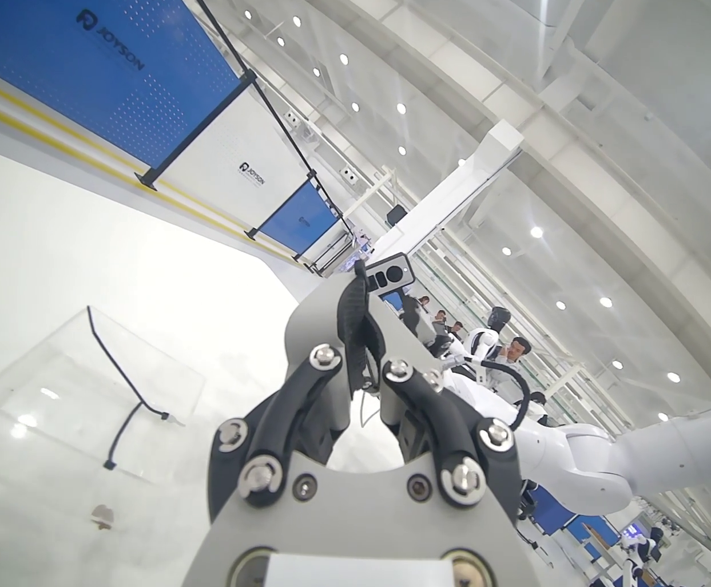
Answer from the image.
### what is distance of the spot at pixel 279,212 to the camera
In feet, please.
Roughly 11.4 feet.

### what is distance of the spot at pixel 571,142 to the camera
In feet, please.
Roughly 11.0 feet.

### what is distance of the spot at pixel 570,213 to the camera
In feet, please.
Roughly 13.1 feet.

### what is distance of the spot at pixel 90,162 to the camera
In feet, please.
Roughly 5.3 feet.

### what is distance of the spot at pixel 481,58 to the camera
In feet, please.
Roughly 11.0 feet.

